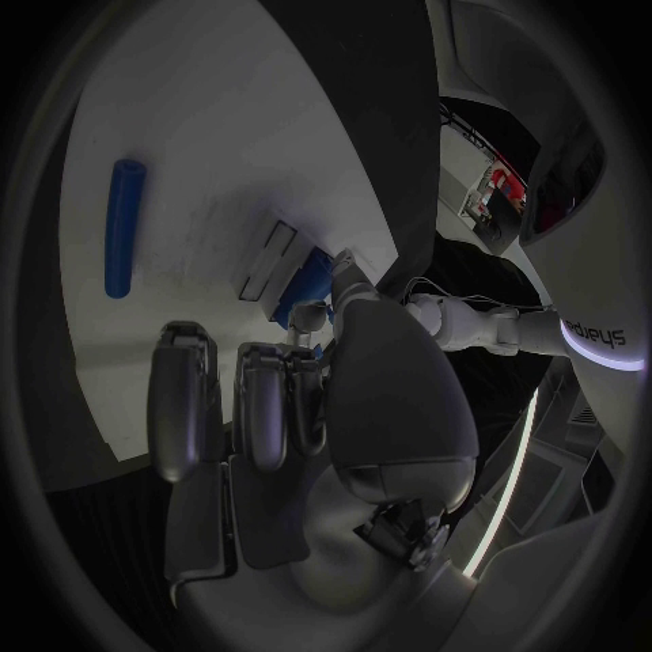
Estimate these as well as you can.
If I'm looking through this camera, how far away is the blue block located at <309, 281> (centimetres)? Just the number.
14.3
Please tell me the depth of point <208, 309> as seen from the camera. [centimetres] Just the number.
12.8
Point <201, 224> or point <213, 330>: which one is nearer the camera?
point <201, 224>
What's the length of the vector from point <345, 219> to the blue block located at <309, 281> (centimetres)? Just the number.
6.8
From the camera, how far is point <333, 247> (centimetres)? Just the number.
18.3
Tell me which of point <285, 135> and point <230, 383> sits nearer to the lens.
point <285, 135>
Taking 8.6 cm as the threshold, is point <345, 219> beyond it from the camera?
yes
